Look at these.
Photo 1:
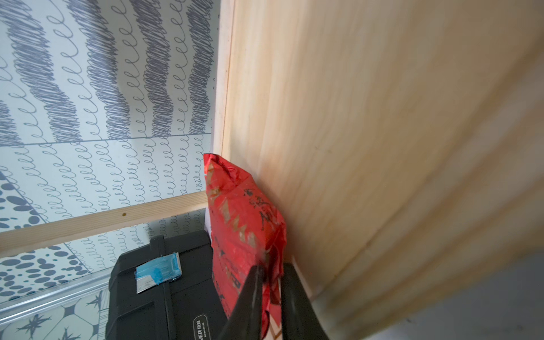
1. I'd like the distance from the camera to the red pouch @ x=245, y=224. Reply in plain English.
About 9.5 cm.
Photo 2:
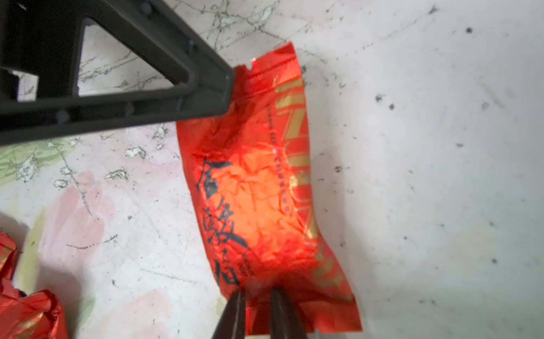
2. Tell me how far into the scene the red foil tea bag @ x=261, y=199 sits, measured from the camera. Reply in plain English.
It's 8.1 cm away.
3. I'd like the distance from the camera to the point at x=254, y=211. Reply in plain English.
8.2 cm from the camera.
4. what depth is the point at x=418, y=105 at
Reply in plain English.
It's about 10.4 cm away.
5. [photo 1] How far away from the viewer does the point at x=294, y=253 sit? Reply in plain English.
About 10.4 cm.
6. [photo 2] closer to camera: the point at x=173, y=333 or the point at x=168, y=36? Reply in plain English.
Looks like the point at x=168, y=36.
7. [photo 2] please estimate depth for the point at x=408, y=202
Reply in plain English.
Somewhere near 9.9 cm.
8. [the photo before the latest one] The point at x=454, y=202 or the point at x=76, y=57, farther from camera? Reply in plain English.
I think the point at x=76, y=57.
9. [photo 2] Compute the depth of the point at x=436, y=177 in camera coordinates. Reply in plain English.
It's about 9.8 cm away.
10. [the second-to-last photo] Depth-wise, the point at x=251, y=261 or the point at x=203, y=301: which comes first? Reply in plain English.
The point at x=251, y=261 is closer to the camera.
